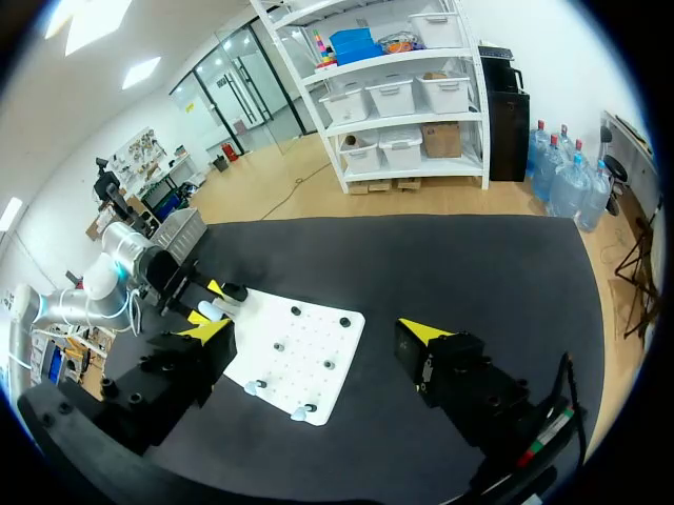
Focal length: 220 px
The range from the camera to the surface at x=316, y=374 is 0.25 m.
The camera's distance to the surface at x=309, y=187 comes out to 2.13 m.
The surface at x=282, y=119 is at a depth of 3.20 m.
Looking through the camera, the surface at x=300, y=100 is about 2.97 m away.
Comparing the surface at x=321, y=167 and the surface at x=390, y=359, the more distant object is the surface at x=321, y=167.
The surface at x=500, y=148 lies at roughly 1.06 m from the camera.
